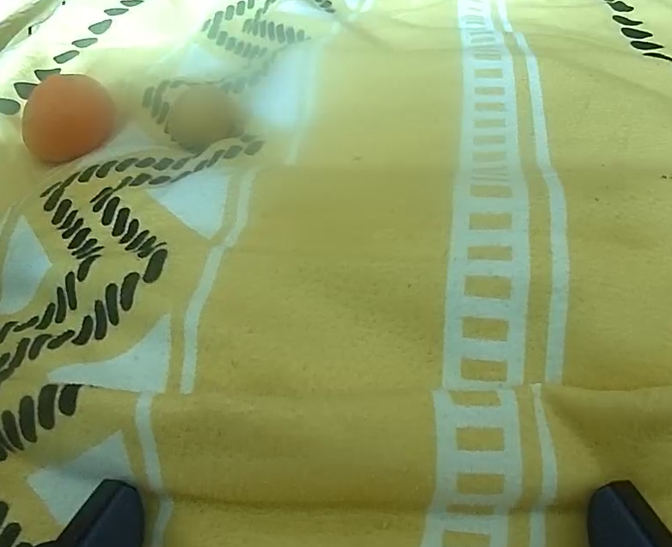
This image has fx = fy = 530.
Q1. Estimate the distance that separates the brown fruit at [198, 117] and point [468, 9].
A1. 16.2 cm.

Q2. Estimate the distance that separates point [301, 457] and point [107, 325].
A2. 6.0 cm.

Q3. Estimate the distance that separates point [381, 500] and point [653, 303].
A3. 7.4 cm.

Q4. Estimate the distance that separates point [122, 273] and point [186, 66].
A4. 15.1 cm.

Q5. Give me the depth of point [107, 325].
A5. 12.1 cm.

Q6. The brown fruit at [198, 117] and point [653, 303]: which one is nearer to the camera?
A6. Point [653, 303].

